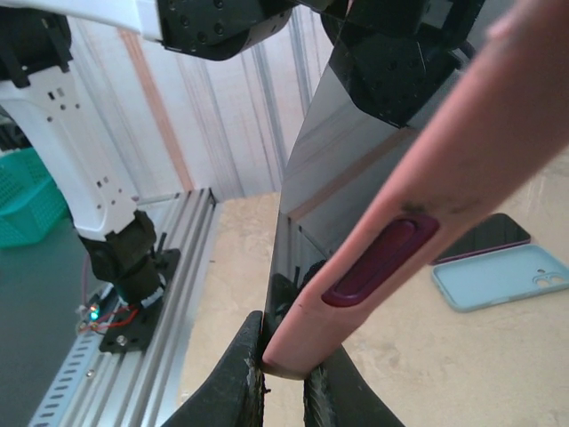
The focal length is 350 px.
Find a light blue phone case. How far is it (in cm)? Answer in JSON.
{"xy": [502, 276], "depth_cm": 43.5}
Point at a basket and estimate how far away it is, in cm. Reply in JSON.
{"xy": [32, 204], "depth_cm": 71.3}
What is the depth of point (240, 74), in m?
0.66
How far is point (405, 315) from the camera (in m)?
0.42
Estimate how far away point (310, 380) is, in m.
0.07
